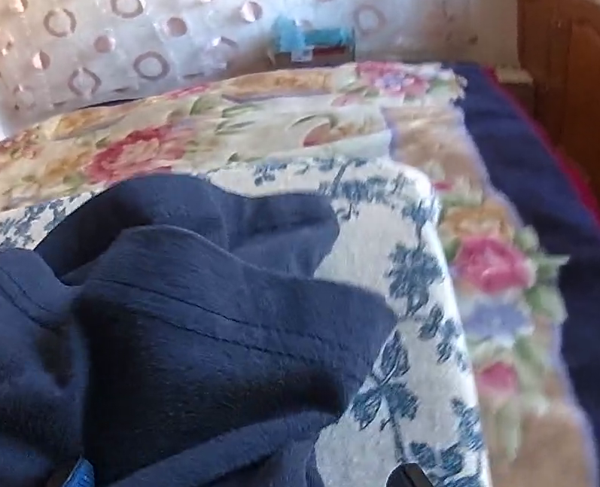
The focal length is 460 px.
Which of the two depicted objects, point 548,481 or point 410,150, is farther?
point 410,150

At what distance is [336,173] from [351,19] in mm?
1730

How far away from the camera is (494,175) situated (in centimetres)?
72.7

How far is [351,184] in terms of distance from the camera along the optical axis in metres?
0.242

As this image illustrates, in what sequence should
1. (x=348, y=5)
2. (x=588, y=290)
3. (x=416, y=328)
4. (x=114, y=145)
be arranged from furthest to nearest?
1. (x=348, y=5)
2. (x=114, y=145)
3. (x=588, y=290)
4. (x=416, y=328)

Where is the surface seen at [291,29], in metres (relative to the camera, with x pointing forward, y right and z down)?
(1.724, -0.010, -0.863)

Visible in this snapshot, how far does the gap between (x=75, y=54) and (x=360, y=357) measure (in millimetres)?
2135

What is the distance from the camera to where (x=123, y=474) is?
0.097m

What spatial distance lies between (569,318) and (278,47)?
1553 mm

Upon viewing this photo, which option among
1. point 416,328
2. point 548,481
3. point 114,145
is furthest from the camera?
point 114,145

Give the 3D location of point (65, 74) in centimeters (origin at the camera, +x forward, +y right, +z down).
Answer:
(184.2, -102.0, -82.6)

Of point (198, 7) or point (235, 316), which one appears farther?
point (198, 7)

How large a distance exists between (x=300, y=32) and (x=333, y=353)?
5.964 feet

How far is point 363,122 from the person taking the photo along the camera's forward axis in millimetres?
941

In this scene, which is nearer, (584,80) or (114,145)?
(114,145)

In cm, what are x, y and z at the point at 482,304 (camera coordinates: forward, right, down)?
(51.5, 21.6, 6.3)

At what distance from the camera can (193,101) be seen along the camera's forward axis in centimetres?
117.6

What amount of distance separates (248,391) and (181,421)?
0.018m

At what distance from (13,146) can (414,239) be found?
4.445ft

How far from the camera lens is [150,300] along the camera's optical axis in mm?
114

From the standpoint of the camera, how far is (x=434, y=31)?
1727 millimetres

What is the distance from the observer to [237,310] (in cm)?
12.0

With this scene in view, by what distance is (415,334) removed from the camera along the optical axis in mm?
160
